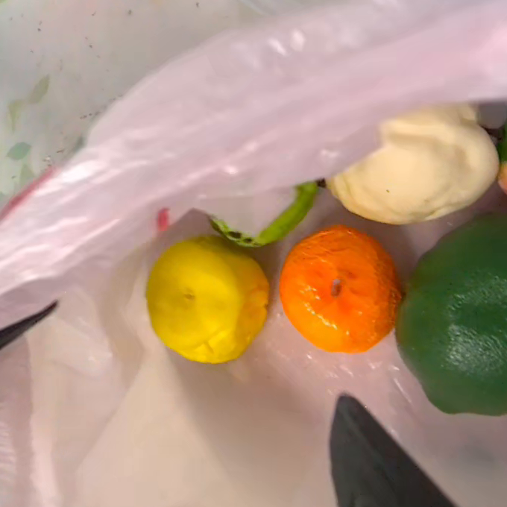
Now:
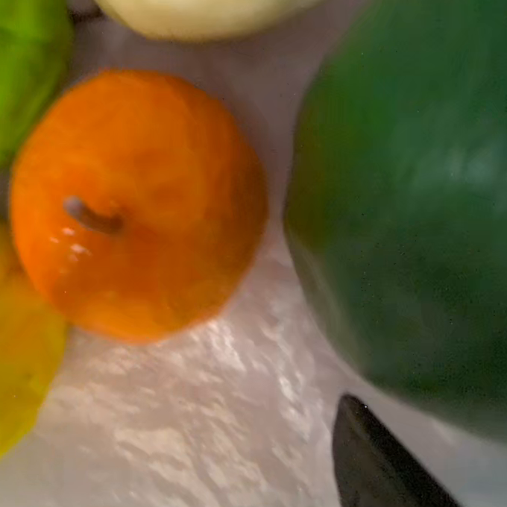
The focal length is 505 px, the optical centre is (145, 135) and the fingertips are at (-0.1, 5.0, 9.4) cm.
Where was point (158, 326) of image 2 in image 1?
[337, 344]
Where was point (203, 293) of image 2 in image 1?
[363, 335]
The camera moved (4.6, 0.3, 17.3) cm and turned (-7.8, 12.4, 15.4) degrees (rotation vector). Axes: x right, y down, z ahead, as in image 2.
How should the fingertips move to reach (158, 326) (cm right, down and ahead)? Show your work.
Match in image 1: (337, 344)
Lens distortion: small, but non-square pixels can throw off triangulation
Depth ≈ 10.2 cm
Right of the camera ≈ 0.3 cm
Down from the camera ≈ 3.6 cm
From the fingertips = (right, down, depth) - fingertips = (0.3, 3.6, 10.2) - (-0.1, 5.0, 9.4) = (0.4, -1.4, 0.8) cm
Would closing now pinch that exact spot? maybe
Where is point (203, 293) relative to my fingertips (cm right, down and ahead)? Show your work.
Match in image 1: (363, 335)
Lens distortion: small, but non-square pixels can throw off triangulation
Depth ≈ 10.1 cm
Right of the camera ≈ 1.2 cm
Down from the camera ≈ 2.9 cm
From the fingertips = (right, down, depth) - fingertips = (1.2, 2.9, 10.1) - (-0.1, 5.0, 9.4) = (1.3, -2.1, 0.7) cm
Would closing now pinch that exact spot? no
